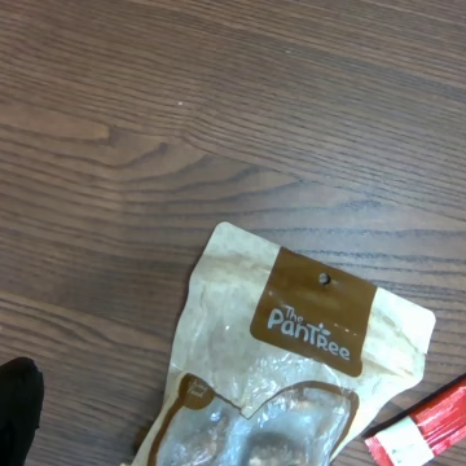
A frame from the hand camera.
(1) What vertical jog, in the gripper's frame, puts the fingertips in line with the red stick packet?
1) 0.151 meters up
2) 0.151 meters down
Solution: 2) 0.151 meters down
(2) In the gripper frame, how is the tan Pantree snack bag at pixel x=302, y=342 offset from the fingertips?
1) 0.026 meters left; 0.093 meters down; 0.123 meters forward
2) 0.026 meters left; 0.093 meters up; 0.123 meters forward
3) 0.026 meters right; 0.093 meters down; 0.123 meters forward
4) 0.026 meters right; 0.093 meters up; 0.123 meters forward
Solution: 3) 0.026 meters right; 0.093 meters down; 0.123 meters forward
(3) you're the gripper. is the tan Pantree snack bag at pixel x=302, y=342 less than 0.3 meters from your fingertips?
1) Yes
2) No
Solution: 1) Yes
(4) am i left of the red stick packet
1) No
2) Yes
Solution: 2) Yes
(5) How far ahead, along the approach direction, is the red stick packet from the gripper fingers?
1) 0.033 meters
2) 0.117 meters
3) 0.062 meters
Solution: 2) 0.117 meters
